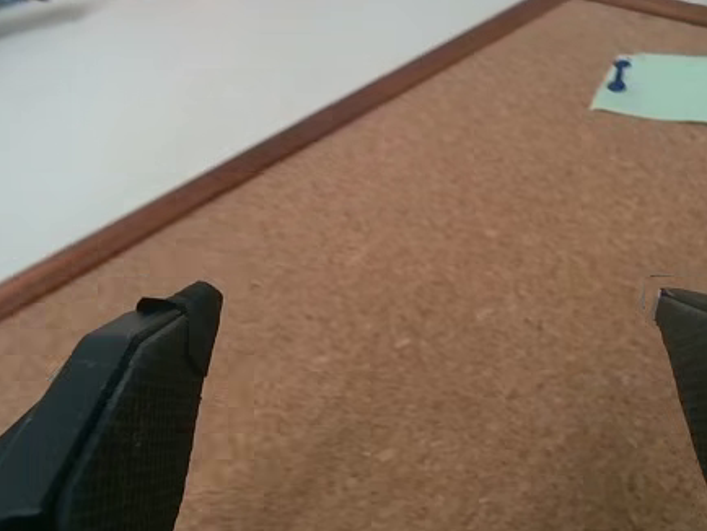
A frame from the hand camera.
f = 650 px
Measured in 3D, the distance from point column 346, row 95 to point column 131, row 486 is 24.5 centimeters.
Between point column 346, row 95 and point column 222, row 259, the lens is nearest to point column 222, row 259.
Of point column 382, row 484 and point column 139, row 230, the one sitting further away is point column 139, row 230.
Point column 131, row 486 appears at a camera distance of 7.2 centimeters.
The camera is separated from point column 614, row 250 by 19.7 centimeters.
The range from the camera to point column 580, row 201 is 21.6 centimeters.
